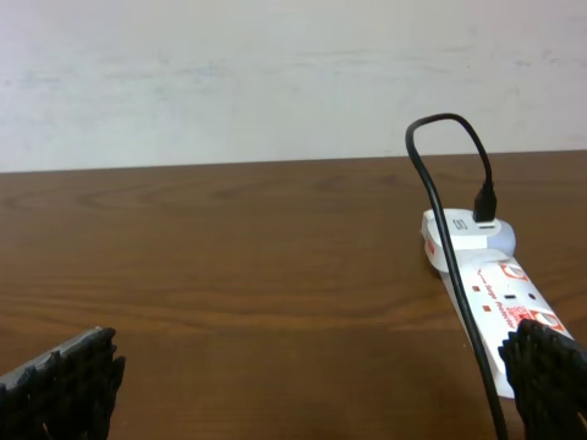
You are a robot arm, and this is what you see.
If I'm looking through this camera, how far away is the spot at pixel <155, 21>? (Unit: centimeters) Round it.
53 centimeters.

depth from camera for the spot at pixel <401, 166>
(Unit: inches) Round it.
23 inches.

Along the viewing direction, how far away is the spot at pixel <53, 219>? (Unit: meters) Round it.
0.52 meters.

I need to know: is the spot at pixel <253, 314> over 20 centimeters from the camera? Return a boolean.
True

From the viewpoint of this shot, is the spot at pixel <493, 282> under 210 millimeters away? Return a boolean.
False

